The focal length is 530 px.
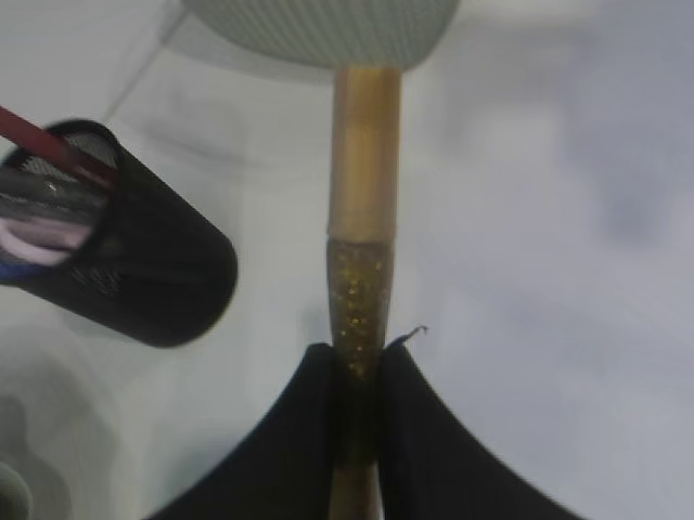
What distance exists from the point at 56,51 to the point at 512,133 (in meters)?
0.429

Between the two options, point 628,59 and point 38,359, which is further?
point 38,359

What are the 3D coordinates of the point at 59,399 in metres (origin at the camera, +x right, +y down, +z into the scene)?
(-0.174, 0.095, 0.326)

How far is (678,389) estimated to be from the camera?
0.224 m

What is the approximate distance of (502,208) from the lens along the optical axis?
285 mm

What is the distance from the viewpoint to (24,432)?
1.061 feet

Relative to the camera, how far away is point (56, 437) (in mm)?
315

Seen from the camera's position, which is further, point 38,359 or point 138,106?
point 138,106

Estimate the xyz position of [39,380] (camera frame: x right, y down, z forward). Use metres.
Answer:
(-0.193, 0.087, 0.337)

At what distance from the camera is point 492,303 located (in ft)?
0.866

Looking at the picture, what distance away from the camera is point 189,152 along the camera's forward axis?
15.11 inches

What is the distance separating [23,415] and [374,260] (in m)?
0.325

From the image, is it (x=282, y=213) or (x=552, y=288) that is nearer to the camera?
(x=552, y=288)

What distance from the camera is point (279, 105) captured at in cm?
37.4

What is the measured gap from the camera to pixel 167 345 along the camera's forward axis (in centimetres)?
30.6

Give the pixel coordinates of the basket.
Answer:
(324, 27)

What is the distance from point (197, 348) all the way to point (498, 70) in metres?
0.244

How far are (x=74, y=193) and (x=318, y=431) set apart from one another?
21.9 centimetres

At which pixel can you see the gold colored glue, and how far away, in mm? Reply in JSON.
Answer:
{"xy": [362, 206], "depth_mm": 96}
